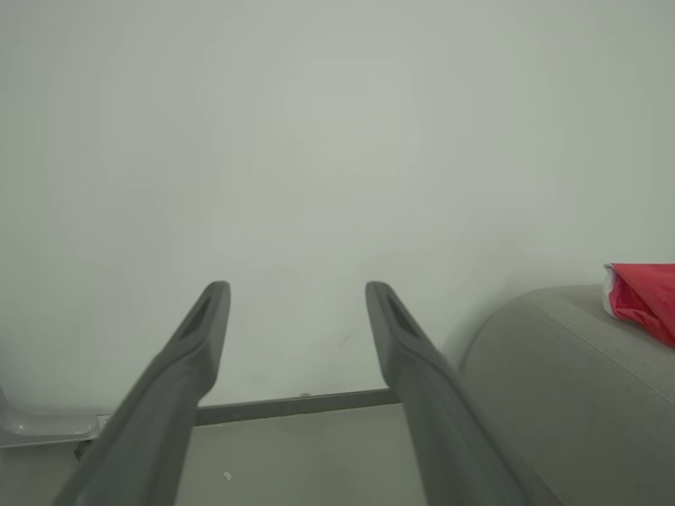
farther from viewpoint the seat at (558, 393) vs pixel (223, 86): the seat at (558, 393)
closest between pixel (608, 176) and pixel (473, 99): pixel (473, 99)
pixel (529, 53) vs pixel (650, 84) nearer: pixel (529, 53)
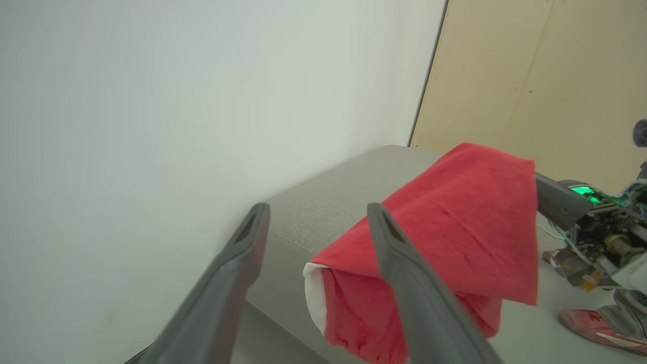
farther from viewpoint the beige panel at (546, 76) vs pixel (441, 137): pixel (441, 137)
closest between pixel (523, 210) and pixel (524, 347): pixel (523, 210)
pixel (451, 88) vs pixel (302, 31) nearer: pixel (302, 31)
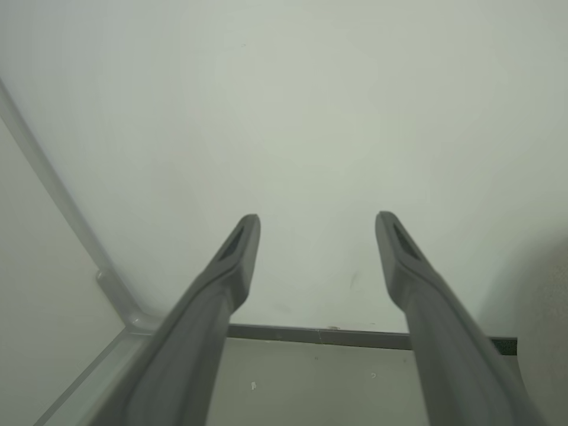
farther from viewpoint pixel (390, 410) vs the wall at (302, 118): pixel (390, 410)
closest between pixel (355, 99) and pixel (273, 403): pixel (355, 99)
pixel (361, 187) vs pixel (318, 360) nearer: pixel (361, 187)
